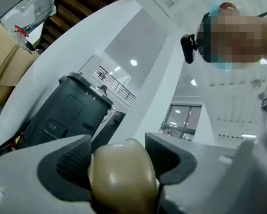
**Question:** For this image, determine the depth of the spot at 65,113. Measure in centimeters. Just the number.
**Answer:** 60.8

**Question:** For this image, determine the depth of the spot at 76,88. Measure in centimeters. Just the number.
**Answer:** 63.8

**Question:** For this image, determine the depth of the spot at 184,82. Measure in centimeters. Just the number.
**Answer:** 527.2

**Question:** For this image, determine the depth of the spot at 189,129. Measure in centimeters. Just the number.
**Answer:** 520.3

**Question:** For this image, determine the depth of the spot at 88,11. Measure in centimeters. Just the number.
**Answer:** 93.3

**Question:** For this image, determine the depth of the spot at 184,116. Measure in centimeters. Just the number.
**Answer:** 579.6

